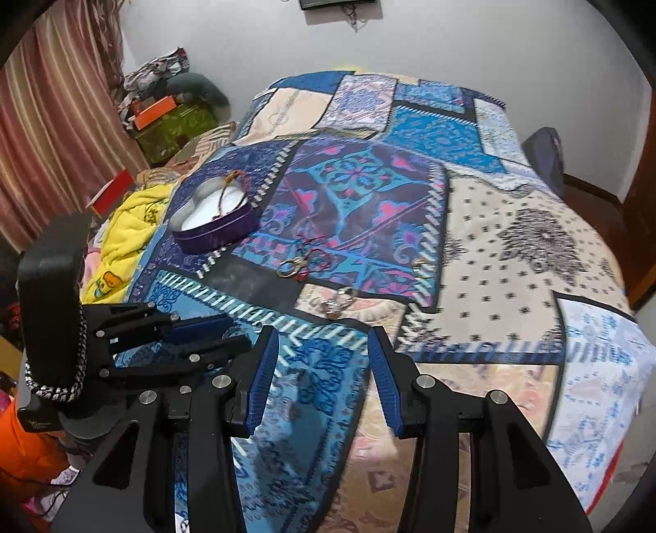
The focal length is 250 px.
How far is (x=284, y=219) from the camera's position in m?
0.26

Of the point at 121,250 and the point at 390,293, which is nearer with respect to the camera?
the point at 390,293

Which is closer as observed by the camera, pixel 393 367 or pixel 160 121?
pixel 393 367

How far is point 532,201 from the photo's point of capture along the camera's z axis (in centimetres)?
18.9

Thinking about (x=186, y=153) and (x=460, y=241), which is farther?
(x=186, y=153)

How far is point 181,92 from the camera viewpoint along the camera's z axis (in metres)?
1.11

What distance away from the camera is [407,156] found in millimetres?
291

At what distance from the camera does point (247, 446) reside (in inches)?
4.91

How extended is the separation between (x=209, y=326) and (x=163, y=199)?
48.1 centimetres

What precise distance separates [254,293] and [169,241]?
0.16 m

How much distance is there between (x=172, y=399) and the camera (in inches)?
2.52

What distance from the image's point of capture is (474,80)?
2.806ft

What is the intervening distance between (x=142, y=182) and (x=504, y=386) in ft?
3.94

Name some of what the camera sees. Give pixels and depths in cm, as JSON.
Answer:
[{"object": "yellow blanket", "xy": [122, 229], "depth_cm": 44.2}, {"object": "bed", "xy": [512, 254], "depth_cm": 16.5}]

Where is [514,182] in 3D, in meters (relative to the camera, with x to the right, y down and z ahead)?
(0.276, -0.126, 0.264)

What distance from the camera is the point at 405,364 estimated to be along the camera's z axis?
0.09 m

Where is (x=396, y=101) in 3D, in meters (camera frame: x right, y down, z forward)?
(0.198, -0.436, 0.524)

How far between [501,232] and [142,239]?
0.60 meters
